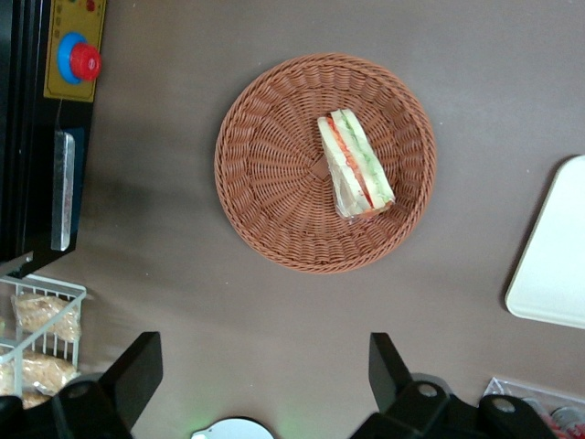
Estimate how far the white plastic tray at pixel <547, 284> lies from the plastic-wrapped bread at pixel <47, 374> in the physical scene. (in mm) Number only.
854
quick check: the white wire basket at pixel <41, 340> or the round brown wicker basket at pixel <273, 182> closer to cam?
round brown wicker basket
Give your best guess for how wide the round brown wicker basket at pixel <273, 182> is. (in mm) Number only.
289
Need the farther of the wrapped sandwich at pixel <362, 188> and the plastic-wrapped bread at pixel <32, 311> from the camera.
plastic-wrapped bread
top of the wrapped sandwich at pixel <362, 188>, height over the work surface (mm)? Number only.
129
